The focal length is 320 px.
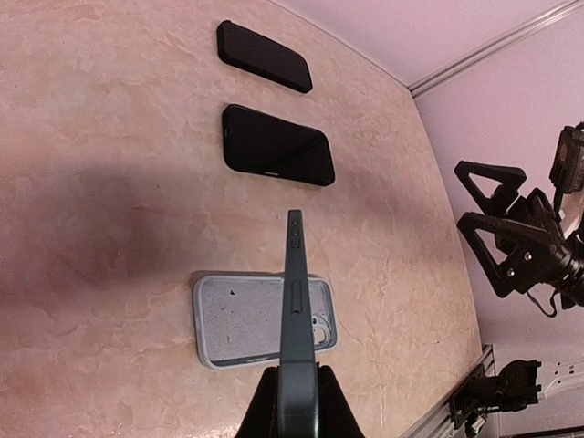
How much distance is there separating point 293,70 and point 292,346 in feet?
1.38

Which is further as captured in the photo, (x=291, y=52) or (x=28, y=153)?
(x=291, y=52)

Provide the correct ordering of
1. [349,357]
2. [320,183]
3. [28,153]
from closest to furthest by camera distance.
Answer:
[28,153]
[349,357]
[320,183]

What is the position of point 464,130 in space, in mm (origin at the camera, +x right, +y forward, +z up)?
(459, 756, 236)

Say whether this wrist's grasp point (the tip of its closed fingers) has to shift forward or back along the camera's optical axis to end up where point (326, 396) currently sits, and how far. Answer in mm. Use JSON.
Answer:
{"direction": "back", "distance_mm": 21}

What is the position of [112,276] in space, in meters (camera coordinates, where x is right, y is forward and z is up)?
(-0.129, 0.204, -0.041)

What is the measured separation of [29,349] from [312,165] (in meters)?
0.34

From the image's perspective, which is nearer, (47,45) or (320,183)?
(47,45)

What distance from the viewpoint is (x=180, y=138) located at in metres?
0.28

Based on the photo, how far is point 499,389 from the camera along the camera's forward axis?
17.44 inches

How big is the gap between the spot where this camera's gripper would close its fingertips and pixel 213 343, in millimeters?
162

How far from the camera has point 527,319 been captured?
606 mm

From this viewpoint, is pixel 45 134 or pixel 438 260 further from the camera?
pixel 438 260

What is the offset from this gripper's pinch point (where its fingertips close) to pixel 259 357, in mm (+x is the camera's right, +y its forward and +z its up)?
(-30, 164, -67)

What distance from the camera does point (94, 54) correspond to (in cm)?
23.7

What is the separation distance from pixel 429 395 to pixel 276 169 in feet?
1.33

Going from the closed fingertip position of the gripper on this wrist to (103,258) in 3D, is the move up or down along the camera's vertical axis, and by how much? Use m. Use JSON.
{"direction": "up", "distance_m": 0.023}

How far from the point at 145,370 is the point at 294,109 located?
0.35 metres

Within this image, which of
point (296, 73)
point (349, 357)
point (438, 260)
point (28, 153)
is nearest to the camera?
point (28, 153)

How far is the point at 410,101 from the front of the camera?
769 mm

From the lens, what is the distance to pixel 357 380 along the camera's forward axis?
1.079 feet

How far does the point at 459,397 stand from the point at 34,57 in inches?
29.51

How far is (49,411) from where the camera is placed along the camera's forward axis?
0.14 metres

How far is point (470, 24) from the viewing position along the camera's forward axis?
0.60 m

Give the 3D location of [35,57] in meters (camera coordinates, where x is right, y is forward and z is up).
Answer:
(-0.227, 0.194, 0.142)

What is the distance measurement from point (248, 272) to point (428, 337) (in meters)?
0.34

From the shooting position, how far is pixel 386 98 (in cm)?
65.6
